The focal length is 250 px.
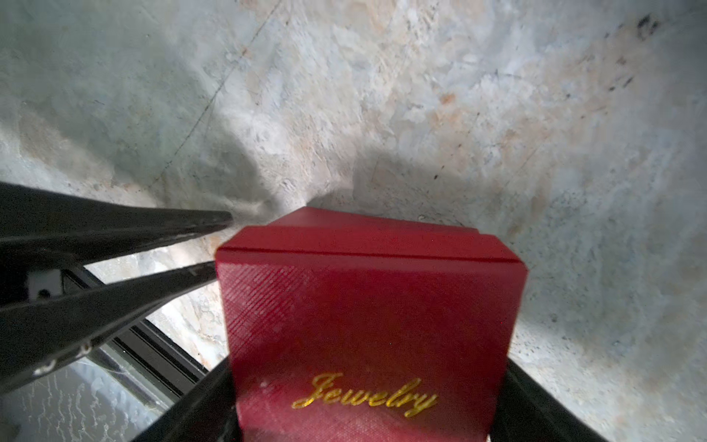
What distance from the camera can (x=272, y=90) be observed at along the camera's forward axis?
0.365ft

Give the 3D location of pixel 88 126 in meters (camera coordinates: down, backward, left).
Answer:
(-0.052, -0.152, 0.167)

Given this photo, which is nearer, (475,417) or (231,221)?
(475,417)

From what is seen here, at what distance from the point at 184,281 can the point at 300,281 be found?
85 millimetres

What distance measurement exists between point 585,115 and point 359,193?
3.30 inches

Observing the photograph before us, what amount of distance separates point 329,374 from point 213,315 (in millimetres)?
125

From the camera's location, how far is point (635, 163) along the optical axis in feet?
0.270

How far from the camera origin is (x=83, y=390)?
25.2 centimetres

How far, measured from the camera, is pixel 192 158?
5.32 inches

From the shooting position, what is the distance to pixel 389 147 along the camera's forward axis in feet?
0.340

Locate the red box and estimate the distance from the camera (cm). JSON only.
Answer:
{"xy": [370, 318], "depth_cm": 7.2}

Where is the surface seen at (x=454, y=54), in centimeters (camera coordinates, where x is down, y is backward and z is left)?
(-5.4, -8.9, -3.4)

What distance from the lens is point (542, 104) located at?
0.085m

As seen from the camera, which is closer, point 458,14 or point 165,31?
point 458,14

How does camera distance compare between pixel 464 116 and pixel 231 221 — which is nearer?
pixel 464 116

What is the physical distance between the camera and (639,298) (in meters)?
0.092

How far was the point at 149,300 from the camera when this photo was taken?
0.345ft

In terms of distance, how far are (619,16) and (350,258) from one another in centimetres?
10.5
